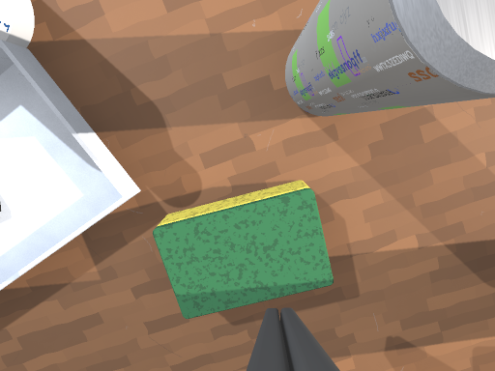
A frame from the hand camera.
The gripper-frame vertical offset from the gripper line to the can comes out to 3.5 inches up.
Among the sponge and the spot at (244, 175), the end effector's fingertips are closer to the sponge.
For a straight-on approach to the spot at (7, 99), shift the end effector 6.6 inches to the left and 3.4 inches up.
